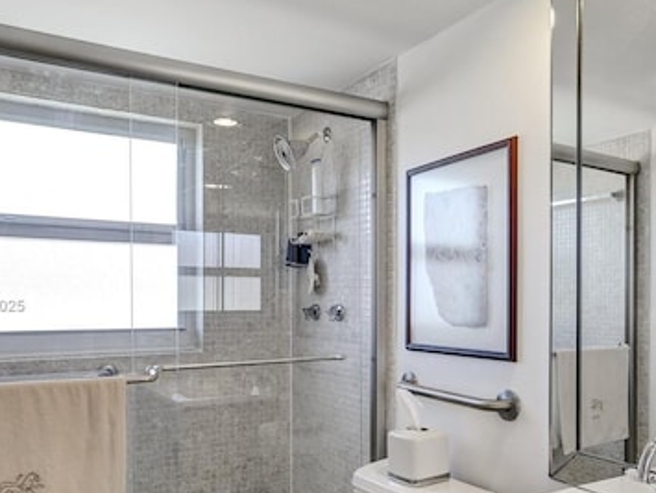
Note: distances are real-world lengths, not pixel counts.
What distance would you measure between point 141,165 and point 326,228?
0.69 metres

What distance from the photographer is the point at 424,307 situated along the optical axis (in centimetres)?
201

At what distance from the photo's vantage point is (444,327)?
191 cm

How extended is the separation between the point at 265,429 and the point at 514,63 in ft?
5.25

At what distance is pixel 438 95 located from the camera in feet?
6.61

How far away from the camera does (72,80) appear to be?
6.78ft

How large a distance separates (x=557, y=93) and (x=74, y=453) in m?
1.67

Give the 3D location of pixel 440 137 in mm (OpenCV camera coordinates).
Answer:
(379, -354, 1994)

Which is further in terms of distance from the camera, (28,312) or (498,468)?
(28,312)

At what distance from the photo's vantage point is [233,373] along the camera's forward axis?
2277 mm

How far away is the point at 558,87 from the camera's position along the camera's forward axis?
158 centimetres

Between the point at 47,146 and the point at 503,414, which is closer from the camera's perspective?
the point at 503,414

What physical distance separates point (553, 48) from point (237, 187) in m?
1.17

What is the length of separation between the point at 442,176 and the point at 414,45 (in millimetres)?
502

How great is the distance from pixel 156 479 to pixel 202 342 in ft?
1.67

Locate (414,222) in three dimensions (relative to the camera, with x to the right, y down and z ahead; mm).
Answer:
(310, -79, 2092)

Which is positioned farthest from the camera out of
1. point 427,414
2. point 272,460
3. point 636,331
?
point 272,460

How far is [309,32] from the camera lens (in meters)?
2.08

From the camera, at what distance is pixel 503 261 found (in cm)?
170

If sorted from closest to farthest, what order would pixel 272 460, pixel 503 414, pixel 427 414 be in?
pixel 503 414, pixel 427 414, pixel 272 460

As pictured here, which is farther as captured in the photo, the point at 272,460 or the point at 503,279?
the point at 272,460

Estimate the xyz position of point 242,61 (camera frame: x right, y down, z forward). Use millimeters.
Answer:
(-307, -681, 2360)

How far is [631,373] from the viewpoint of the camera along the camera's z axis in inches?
54.2
